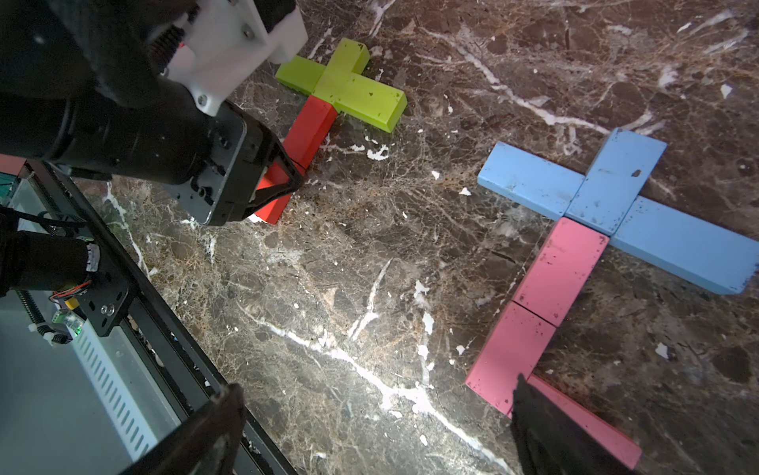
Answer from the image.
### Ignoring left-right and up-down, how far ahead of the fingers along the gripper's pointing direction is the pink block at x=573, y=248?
0.09 meters

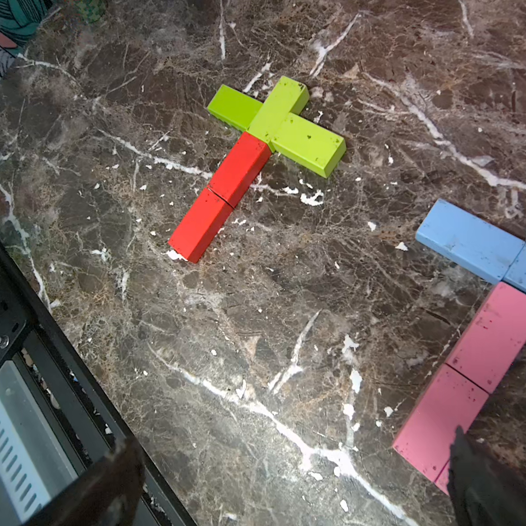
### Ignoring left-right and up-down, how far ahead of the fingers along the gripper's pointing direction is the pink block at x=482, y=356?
0.09 meters

